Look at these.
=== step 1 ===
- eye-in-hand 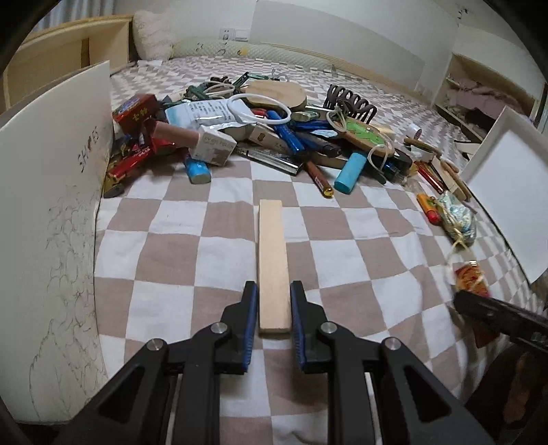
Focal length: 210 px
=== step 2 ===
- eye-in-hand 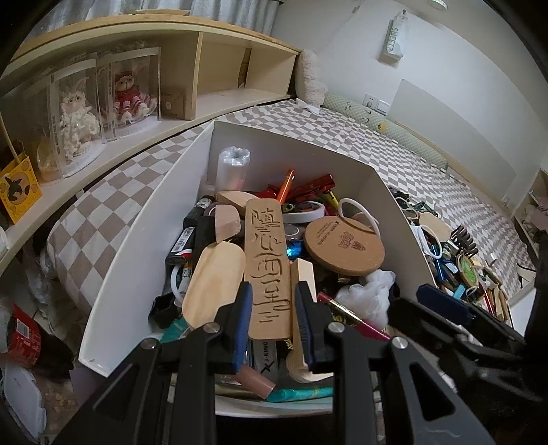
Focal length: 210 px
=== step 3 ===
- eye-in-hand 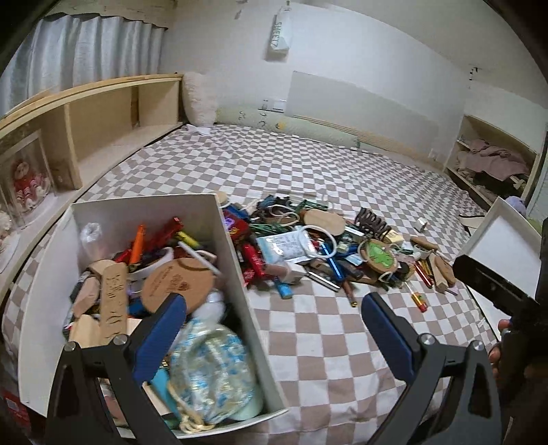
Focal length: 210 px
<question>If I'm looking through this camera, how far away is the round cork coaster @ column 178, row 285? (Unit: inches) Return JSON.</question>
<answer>{"result_in": 9.0}</answer>
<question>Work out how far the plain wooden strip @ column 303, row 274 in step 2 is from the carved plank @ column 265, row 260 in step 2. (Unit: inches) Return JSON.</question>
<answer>{"result_in": 1.5}</answer>
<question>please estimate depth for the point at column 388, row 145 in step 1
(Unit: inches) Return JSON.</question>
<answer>{"result_in": 9.4}</answer>
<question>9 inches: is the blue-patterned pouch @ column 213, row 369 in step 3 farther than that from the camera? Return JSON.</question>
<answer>{"result": false}</answer>
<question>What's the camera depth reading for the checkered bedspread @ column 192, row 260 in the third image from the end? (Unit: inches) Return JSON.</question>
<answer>{"result_in": 5.0}</answer>
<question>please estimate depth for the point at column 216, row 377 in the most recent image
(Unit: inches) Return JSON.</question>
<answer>{"result_in": 5.7}</answer>
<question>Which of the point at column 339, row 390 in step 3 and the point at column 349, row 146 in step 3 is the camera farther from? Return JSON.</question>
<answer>{"result": "point at column 349, row 146 in step 3"}</answer>
